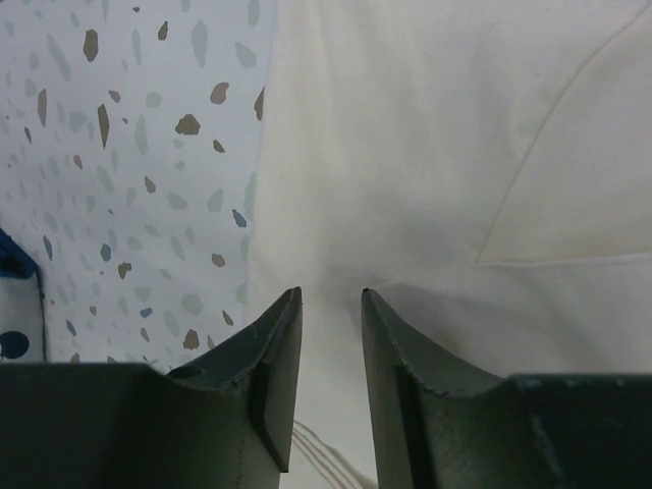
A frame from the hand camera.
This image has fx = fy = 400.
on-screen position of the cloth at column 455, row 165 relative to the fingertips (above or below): Above
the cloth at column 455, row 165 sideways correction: Right 4.5 centimetres
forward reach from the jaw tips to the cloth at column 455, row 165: 3.4 centimetres
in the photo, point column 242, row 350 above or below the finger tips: Below
